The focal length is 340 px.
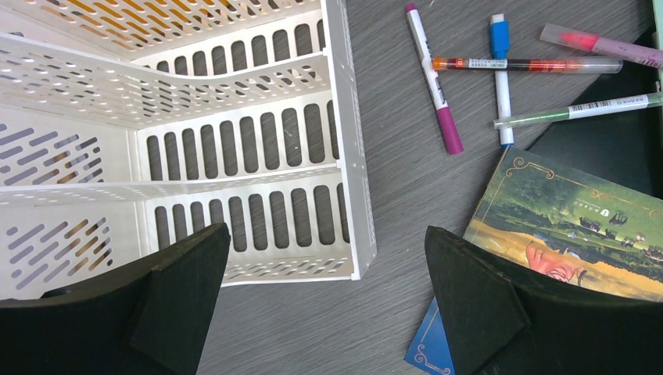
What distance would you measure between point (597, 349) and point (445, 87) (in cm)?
28.0

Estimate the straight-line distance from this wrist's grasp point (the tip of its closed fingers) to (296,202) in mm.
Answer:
193

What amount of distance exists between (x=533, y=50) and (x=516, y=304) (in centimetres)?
28.3

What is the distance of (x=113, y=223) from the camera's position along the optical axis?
1.131 ft

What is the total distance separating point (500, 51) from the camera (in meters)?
0.280

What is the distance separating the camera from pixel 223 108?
1.123ft

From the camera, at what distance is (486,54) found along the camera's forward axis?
294 millimetres

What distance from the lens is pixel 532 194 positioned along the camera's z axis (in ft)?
0.866

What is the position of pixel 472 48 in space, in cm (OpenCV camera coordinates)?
(12.5, -12.4, 29.7)

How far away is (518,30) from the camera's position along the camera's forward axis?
287 mm

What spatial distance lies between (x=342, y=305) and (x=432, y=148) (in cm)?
17.4

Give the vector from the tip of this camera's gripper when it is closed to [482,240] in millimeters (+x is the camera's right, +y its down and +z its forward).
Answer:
(128, 24, 128)

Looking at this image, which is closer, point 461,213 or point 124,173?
point 461,213

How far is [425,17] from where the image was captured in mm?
306

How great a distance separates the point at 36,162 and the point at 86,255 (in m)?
0.091

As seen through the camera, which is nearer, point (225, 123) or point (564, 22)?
point (564, 22)

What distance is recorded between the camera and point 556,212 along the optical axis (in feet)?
0.856

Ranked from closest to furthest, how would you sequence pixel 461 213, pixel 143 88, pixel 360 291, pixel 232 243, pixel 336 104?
pixel 336 104 < pixel 143 88 < pixel 461 213 < pixel 360 291 < pixel 232 243

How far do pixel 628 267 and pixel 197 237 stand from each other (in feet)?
0.990

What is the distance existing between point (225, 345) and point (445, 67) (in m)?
0.354

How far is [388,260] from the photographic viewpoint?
318 millimetres

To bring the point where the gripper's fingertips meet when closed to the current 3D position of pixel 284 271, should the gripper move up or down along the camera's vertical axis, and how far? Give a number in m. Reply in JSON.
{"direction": "down", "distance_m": 0.051}

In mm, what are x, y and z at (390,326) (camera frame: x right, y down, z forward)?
(56, 131, 319)

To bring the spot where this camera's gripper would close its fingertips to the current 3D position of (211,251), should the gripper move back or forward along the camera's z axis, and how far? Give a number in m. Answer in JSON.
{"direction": "back", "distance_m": 0.022}

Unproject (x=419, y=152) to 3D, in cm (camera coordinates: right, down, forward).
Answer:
(8.1, -3.3, 31.0)

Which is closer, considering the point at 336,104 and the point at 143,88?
the point at 336,104

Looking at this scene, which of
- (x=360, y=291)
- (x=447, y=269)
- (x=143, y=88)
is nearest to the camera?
(x=447, y=269)
